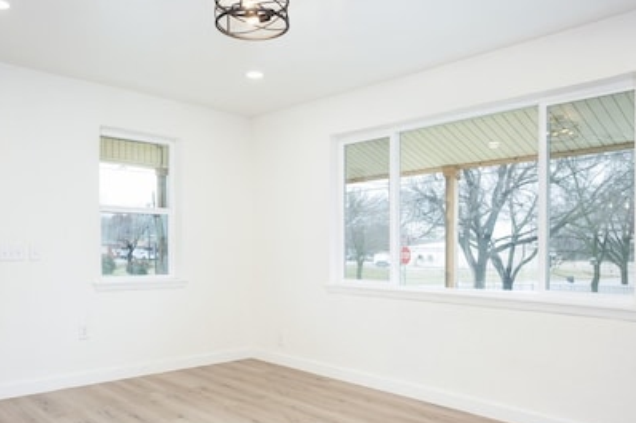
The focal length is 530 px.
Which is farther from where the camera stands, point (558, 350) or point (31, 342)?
point (31, 342)

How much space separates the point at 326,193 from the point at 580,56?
2.34 meters

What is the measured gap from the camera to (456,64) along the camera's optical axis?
412 centimetres

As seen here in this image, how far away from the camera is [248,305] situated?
5.66 m

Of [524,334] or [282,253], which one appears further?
[282,253]

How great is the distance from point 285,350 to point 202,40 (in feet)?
10.2

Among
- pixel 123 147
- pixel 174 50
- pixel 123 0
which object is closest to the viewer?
pixel 123 0

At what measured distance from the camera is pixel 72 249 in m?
4.40

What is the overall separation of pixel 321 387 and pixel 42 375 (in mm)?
2322

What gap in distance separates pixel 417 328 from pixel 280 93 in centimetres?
244

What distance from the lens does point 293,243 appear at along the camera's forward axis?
5.32 metres

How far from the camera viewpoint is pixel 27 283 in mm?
4120

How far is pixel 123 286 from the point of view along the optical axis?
470 centimetres

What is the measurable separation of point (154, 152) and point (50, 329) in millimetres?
1928

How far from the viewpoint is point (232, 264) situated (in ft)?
18.3

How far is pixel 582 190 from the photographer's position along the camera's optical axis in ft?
11.6

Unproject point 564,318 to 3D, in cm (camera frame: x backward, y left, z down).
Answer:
(-343, -158, 69)

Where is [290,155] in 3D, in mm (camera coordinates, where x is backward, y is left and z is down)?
(-5409, 294, -558)

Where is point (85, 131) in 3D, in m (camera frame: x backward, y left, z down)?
(-4.56, 2.03, -0.69)

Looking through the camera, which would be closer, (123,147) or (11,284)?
(11,284)

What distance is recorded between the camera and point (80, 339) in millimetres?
4381

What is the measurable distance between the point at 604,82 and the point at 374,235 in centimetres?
211

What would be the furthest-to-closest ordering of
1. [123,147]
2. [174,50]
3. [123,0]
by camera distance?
1. [123,147]
2. [174,50]
3. [123,0]
